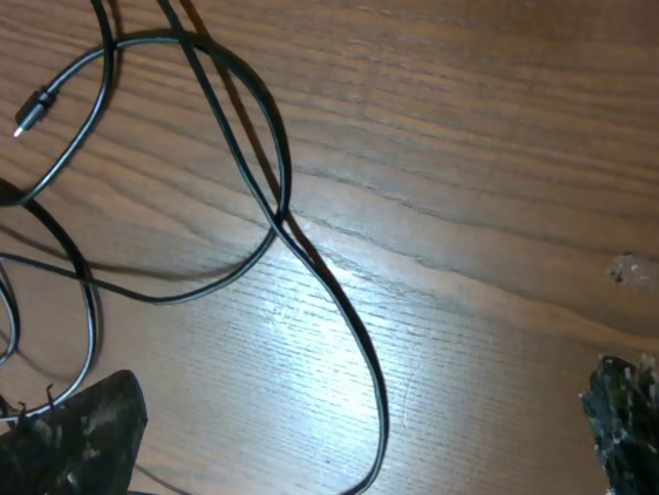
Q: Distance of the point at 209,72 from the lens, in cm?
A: 21.9cm
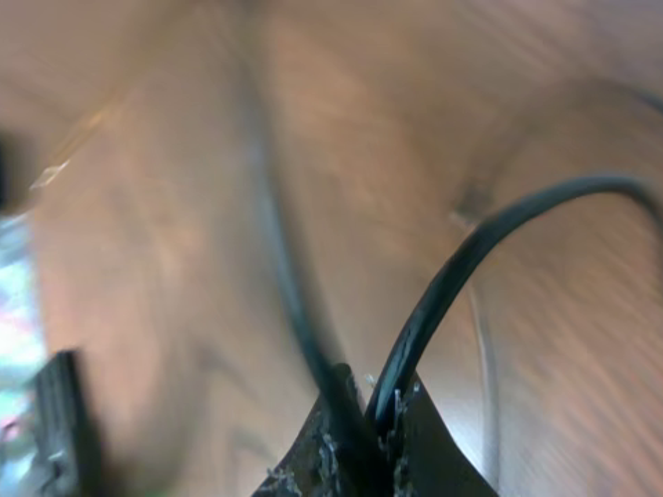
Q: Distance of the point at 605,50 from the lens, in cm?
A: 33.1cm
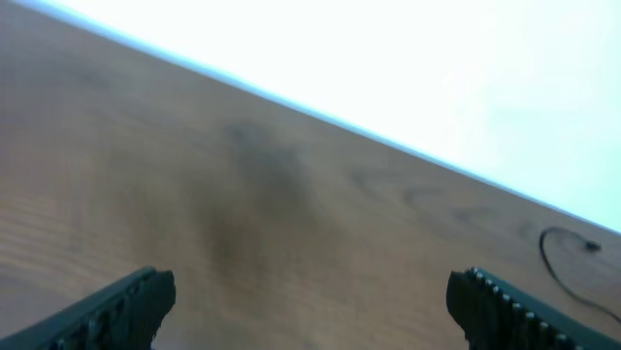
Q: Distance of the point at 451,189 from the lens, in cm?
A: 56.1cm
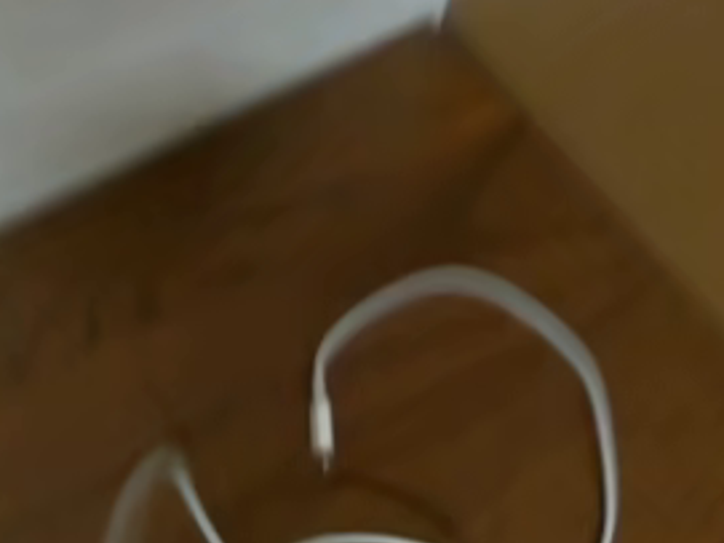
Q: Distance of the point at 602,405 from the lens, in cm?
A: 33.0cm
